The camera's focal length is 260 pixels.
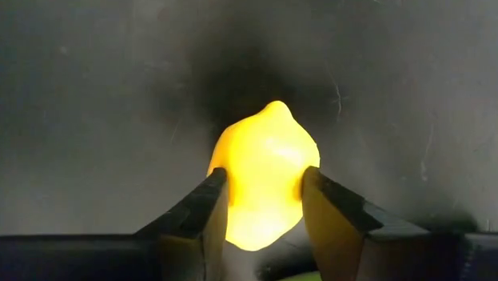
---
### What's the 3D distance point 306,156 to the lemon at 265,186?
Best guess: 0.8 inches.

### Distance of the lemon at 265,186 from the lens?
Maybe 4.0 inches.

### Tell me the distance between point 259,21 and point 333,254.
4.4 inches

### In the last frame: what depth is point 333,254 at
It's about 3.0 inches away.

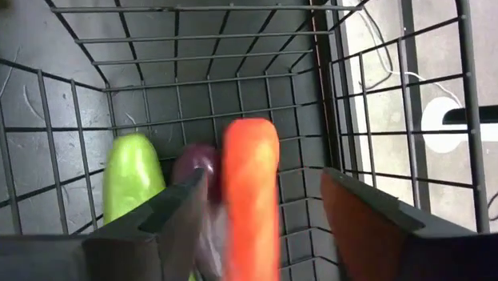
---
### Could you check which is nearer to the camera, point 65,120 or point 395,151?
Point 65,120 is nearer the lens.

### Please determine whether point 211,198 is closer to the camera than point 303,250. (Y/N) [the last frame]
Y

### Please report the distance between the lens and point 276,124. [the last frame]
Estimated at 9.2 inches.

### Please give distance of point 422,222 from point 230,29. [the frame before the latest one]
Approximately 6.6 inches.

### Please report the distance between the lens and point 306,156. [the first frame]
Looks like 4.1 inches.

